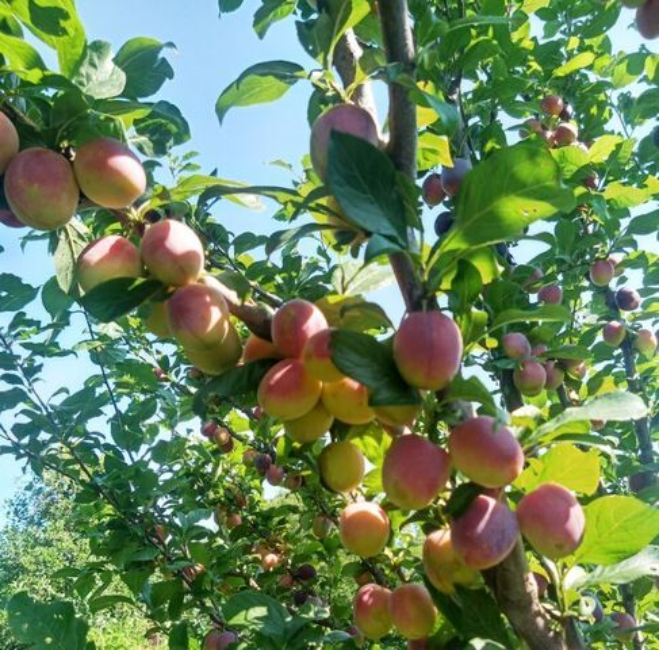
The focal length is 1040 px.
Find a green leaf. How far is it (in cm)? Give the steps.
Pixel: (506, 197)
Opposite edges: (439, 252), (556, 163)
Size in pixels = sqrt((556 - 439)**2 + (252 - 163)**2) = 147 px
Real size ~ 7.5 cm
Depth = focal length * real size / size in pixels = 1040 * 7.5 / 147 = 53.1 cm
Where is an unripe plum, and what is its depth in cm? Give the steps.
Pixel: (41, 188)
Opposite edges: (25, 149), (58, 226)
Size in pixels = sqrt((58 - 25)**2 + (226 - 149)**2) = 84 px
Real size ~ 4.4 cm
Depth = focal length * real size / size in pixels = 1040 * 4.4 / 84 = 54.5 cm
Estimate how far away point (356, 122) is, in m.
0.56
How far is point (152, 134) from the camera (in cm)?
66.3
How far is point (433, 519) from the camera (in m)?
0.61
